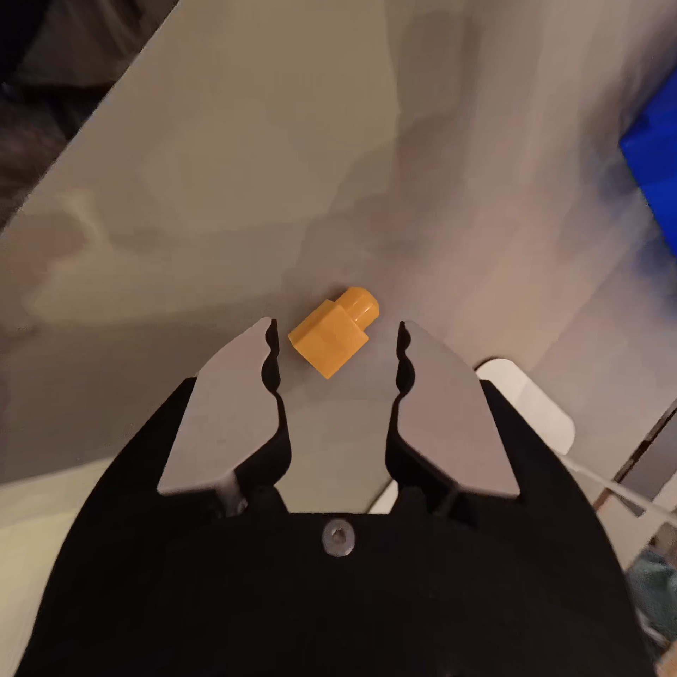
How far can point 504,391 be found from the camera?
0.26m

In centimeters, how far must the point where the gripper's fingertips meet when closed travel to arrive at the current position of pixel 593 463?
38.1

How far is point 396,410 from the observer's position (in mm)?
82

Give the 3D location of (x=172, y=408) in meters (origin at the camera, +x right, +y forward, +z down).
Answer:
(-0.047, 0.080, 0.020)

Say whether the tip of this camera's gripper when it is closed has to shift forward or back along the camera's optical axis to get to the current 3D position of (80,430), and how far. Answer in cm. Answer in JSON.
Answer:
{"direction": "forward", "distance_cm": 2.8}

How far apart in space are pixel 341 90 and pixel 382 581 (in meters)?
0.23

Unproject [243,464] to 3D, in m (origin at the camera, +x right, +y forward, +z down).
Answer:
(-0.022, 0.066, 0.029)

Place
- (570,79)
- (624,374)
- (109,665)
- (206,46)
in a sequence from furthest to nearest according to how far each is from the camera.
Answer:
(624,374) → (570,79) → (206,46) → (109,665)

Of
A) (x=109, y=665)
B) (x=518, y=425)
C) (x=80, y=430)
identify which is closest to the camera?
(x=109, y=665)

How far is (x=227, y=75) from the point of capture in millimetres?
155

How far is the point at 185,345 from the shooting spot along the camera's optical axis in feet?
0.59

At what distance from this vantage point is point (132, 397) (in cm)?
17.7

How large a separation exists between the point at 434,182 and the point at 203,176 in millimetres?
152

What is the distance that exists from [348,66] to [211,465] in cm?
22.3

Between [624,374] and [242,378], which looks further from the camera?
[624,374]

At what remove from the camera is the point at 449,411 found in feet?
0.26

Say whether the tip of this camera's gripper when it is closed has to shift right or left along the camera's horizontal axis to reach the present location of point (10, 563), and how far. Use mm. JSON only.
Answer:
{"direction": "left", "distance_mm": 207}

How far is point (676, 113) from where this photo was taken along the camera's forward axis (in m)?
0.20

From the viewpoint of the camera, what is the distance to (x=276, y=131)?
168 mm

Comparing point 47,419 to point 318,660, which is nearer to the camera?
point 318,660

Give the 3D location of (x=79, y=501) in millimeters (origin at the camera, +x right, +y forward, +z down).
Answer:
(-166, 182, 104)

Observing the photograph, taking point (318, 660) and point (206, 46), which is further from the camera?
point (206, 46)

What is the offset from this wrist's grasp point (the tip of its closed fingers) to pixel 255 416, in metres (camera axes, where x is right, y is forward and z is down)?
(-0.023, -0.067, 0.029)

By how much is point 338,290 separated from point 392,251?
0.159ft

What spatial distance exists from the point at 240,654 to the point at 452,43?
0.29 m

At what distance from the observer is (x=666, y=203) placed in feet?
0.82

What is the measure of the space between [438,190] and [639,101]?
202 mm
